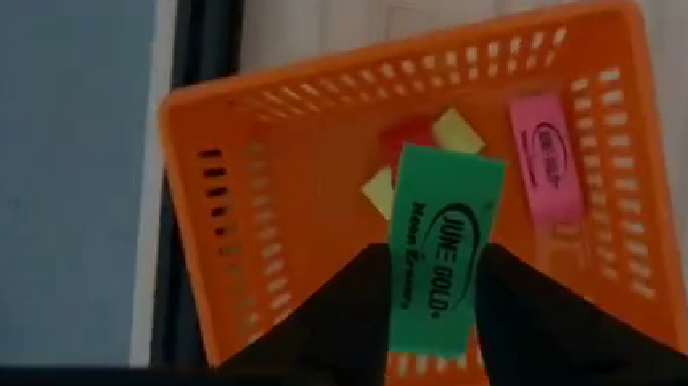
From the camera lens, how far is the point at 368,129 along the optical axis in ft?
0.686

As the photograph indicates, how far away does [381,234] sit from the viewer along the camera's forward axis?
0.705ft

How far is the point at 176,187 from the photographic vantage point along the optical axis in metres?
0.173

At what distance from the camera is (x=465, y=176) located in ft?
0.306

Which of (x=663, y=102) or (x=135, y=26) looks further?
(x=135, y=26)

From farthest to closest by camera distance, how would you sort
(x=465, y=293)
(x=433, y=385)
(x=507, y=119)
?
(x=507, y=119) > (x=433, y=385) > (x=465, y=293)

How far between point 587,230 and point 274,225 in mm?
125

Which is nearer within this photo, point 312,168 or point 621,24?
point 621,24

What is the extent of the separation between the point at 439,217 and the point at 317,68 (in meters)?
0.081

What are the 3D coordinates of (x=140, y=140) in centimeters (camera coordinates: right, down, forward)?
(-8.9, -2.3, 23.7)

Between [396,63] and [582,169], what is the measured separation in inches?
3.29

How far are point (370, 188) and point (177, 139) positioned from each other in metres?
0.074

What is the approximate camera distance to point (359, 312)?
0.242ft

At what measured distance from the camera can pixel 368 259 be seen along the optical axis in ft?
0.314

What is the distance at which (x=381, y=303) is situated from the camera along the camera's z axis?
8.1 centimetres

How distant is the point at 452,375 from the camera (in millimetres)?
172

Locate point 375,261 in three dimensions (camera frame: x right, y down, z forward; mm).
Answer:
(6, 12, 94)

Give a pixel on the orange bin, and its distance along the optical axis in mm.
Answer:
[238, 193], 202 mm
